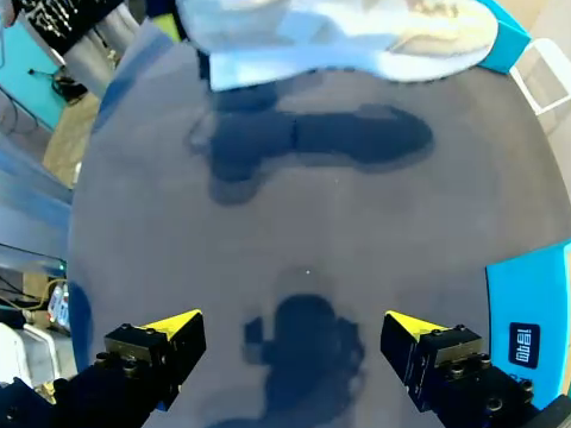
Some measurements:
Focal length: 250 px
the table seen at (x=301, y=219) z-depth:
0.29 meters
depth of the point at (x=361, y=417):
0.22 meters
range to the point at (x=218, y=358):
0.25 meters
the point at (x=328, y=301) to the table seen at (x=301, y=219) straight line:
0.10 meters
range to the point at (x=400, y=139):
0.31 meters
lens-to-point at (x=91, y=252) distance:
0.30 meters
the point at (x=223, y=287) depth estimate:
0.28 meters
